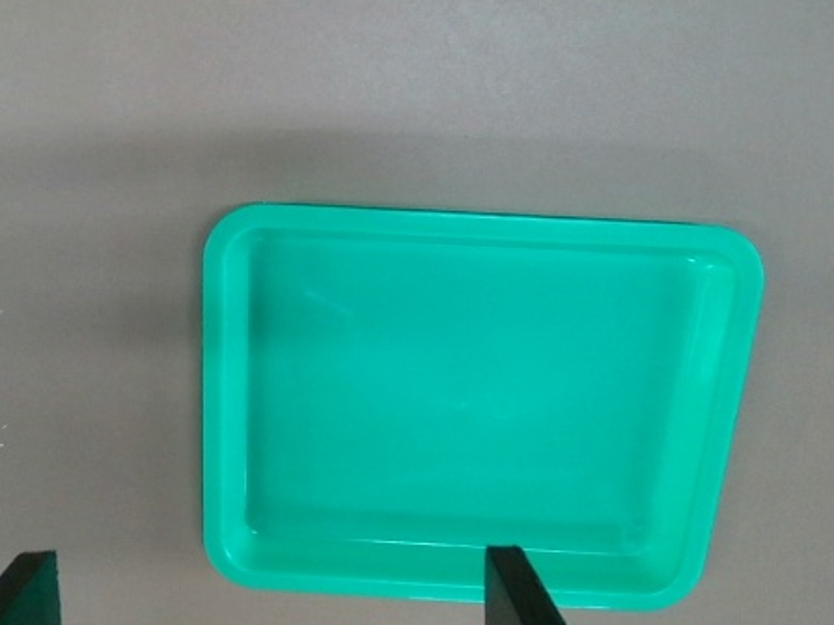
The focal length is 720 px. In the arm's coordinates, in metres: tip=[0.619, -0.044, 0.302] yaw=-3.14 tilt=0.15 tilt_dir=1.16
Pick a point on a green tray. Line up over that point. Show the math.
Green tray: pixel (437, 387)
Spot straight below the gripper: (326, 270)
Gap right in the picture ≈ 0.072 m
Gap up in the picture ≈ -0.079 m
Picture right, in the arm's axes = (cos(yaw), sin(yaw)) = (cos(-3.14), sin(-3.14)) = (-1.000, -0.002)
Picture up, in the arm's axes = (-sin(yaw), cos(yaw)) = (0.002, -1.000)
Move = gap right × picture right + gap up × picture up = 0.072 × (-1.000, -0.002) + (-0.079) × (0.002, -1.000) = (-0.072, 0.079) m
Goal = tip + move = (0.619, -0.044) + (-0.072, 0.079) = (0.547, 0.035) m
Length of the move = √((-0.072)² + 0.079²) = 0.107 m
Lined up before moving (within 0.02 m)? 0.107 ≥ 0.02, so no
